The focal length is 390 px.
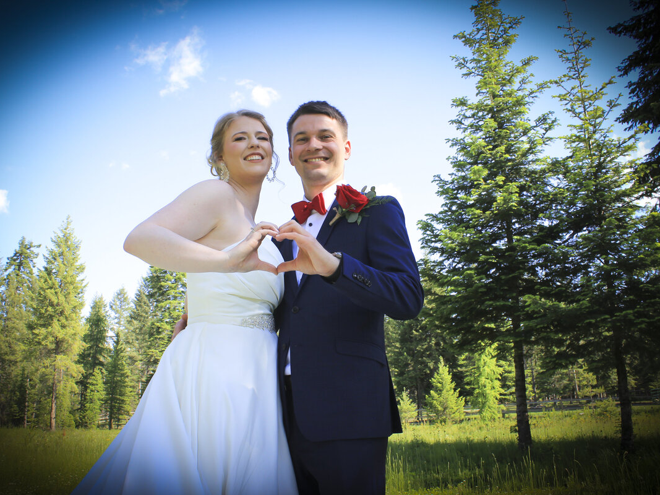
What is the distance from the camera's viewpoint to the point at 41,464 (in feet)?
36.7

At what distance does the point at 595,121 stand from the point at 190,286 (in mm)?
13385

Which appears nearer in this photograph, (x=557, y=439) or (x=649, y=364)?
(x=649, y=364)

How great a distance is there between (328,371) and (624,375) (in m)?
12.1

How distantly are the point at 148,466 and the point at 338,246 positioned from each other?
55.0 inches

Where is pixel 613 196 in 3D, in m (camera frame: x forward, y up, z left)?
(10.71, 1.38, -7.66)

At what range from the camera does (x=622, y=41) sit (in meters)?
11.4

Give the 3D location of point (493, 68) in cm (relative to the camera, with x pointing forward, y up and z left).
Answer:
(1299, 591, -540)

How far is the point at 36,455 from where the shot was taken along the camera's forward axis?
12693mm

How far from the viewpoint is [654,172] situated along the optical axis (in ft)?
36.5

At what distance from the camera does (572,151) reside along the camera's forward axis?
38.7ft

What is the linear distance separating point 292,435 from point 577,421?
18.7 meters

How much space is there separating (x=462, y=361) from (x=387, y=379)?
100 ft

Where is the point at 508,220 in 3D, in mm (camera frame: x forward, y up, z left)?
(11942, 815, -5388)

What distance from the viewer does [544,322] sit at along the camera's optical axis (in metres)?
10.1

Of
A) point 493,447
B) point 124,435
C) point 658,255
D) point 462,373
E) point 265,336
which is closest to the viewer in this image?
point 124,435

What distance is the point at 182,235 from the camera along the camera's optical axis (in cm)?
202

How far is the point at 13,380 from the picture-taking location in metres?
27.0

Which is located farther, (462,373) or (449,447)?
(462,373)

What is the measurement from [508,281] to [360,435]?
10844 mm

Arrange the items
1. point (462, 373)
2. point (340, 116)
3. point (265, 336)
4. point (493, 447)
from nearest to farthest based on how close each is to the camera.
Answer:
point (265, 336)
point (340, 116)
point (493, 447)
point (462, 373)

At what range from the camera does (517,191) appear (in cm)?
1141

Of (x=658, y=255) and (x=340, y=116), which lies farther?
(x=658, y=255)
